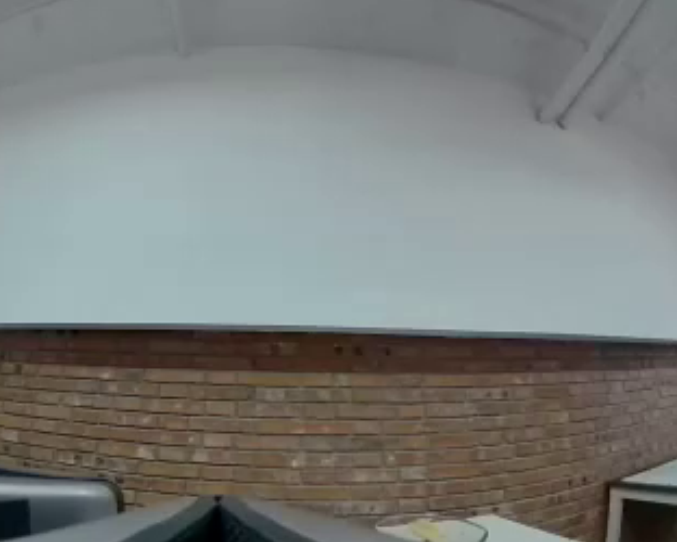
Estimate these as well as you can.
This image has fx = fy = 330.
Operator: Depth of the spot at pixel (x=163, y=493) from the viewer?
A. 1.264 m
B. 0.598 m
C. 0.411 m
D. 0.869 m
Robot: D.
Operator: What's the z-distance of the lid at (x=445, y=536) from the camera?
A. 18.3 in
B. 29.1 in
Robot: B.
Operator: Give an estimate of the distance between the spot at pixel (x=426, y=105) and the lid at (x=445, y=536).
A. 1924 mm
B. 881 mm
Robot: A.
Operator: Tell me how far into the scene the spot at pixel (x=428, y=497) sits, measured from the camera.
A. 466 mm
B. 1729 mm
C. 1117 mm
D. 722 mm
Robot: C.
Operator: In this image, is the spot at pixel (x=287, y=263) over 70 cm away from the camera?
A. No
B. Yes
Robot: B.
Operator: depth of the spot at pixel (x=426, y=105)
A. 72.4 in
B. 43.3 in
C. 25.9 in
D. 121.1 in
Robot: A.
